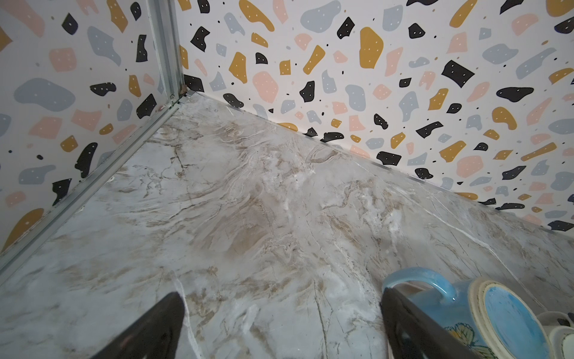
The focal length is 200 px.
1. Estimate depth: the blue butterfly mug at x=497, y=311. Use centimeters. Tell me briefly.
20cm, roughly.
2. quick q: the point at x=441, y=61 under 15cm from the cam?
No
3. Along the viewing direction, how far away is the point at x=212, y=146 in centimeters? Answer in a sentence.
I'd say 37cm.
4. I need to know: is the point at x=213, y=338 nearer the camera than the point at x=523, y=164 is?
Yes
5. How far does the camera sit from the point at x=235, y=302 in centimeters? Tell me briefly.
Around 25cm.
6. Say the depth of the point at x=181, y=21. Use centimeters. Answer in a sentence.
I'd estimate 38cm.
